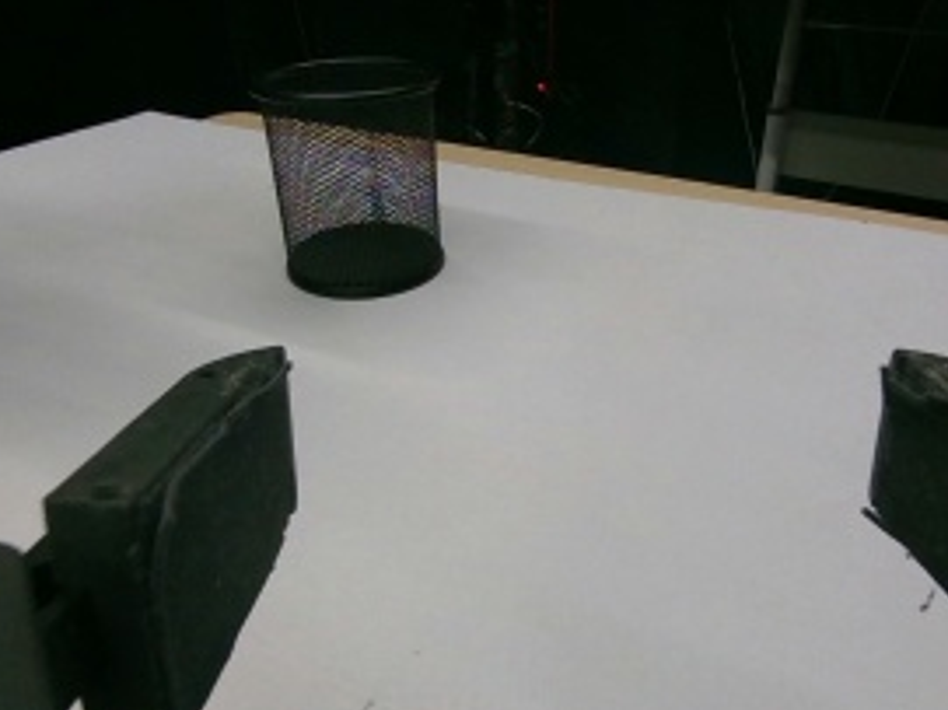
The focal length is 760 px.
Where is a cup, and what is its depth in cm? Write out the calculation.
Location: (355, 176)
Edges: (274, 180), (435, 174)
Span in the image = √((435 − 274)² + (180 − 174)²) = 161 px
Physical span ≈ 7.6 cm
Depth = focal length × physical span / span in the image = 760 × 7.6 / 161 = 35.9 cm
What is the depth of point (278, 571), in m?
0.228
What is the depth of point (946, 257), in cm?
41.1
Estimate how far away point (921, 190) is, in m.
1.594
